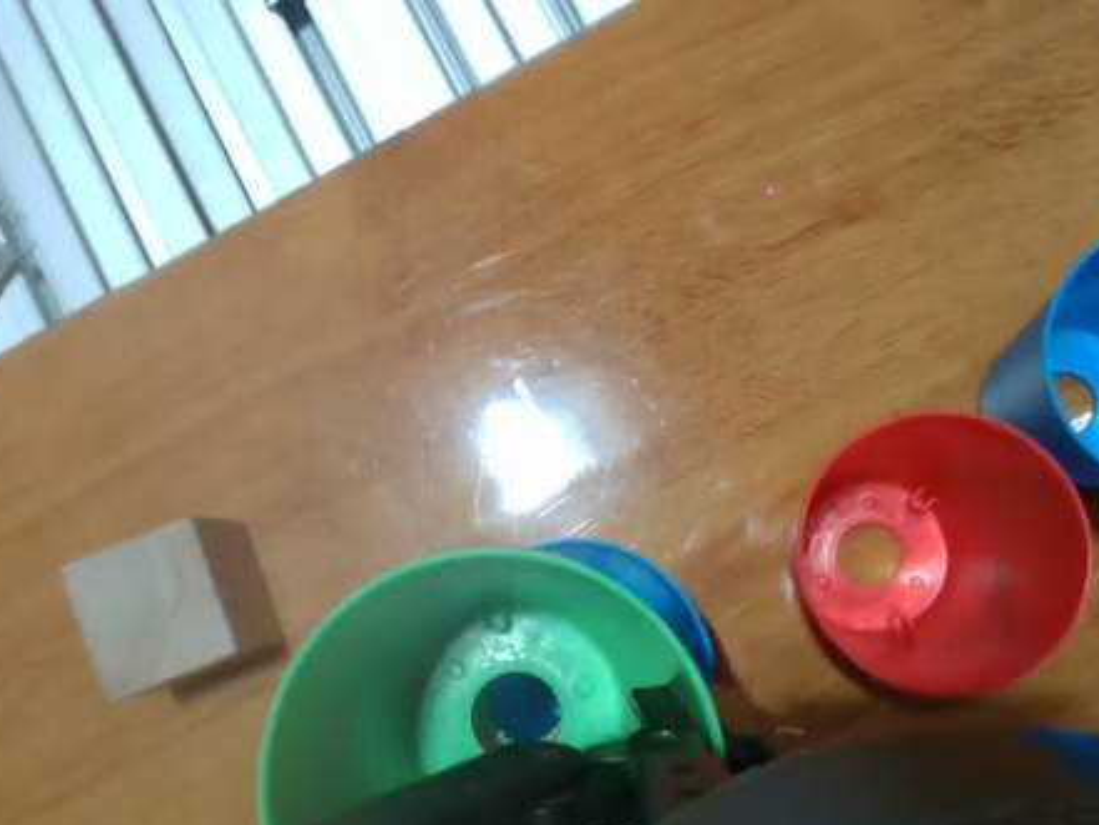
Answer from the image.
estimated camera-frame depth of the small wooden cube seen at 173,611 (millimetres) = 371
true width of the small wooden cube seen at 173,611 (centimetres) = 6
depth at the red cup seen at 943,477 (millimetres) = 366
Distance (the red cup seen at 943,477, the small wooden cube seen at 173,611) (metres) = 0.25
